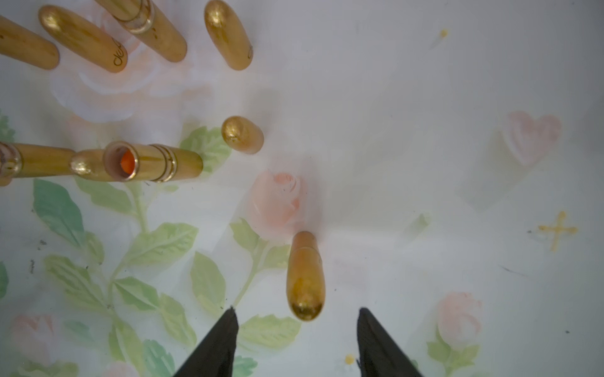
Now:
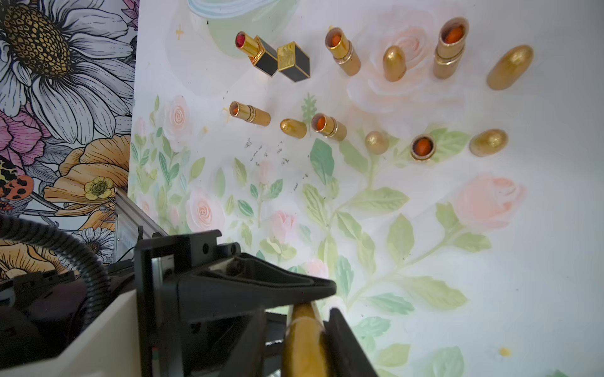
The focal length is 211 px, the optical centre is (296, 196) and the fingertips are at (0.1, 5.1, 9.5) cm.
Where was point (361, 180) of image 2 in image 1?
[129, 223]
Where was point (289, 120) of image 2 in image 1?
out of view
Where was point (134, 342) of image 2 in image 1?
out of view
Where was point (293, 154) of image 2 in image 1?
[5, 216]
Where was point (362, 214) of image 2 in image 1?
[150, 271]
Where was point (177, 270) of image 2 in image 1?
out of view
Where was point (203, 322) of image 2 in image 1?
out of view
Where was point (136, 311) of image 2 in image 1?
out of view
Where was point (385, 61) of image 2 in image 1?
[52, 34]
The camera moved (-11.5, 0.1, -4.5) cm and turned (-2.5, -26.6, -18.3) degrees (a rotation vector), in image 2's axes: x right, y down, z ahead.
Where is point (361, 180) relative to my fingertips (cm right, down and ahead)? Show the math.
In image 1: (129, 223)
Lens distortion: small
Corrected for the turn = (129, 223) rotated by (2.5, 26.6, 18.3) degrees = (252, 180)
Parallax in x = 252 - 361 = -109 px
Pixels from centre = 252 - 296 = -44 px
Depth = (focal length · move right - pixels from centre · move ahead) / parallax = (211 · (-11.5) - (-44) · (-4.5)) / (-109) = (-2426.5 - 198) / (-109) = -2624.5 / (-109) = 24.1 cm
Right of the camera = (x - centre x) · depth / focal length = (361 - 296) · 24.1 / 211 = 7.4 cm
Down from the camera = (y - centre y) · depth / focal length = (180 - 196) · 24.1 / 211 = -1.8 cm
Offset = (right, down, depth) - fingertips = (7.4, -1.8, 24.1) - (0.1, 5.1, 9.5) = (7.3, -6.9, 14.6) cm
If I closed now, would that point be between the fingertips? no
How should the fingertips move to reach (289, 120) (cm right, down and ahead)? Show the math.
In image 1: out of view, so can't triangulate
Estimated depth ≈ 24.4 cm
Right of the camera ≈ -0.8 cm
Down from the camera ≈ -8.2 cm
Offset = (right, down, depth) - fingertips = (-0.8, -8.2, 24.4) - (0.1, 5.1, 9.5) = (-0.9, -13.3, 14.9) cm
If I closed now, would that point be between the fingertips? no
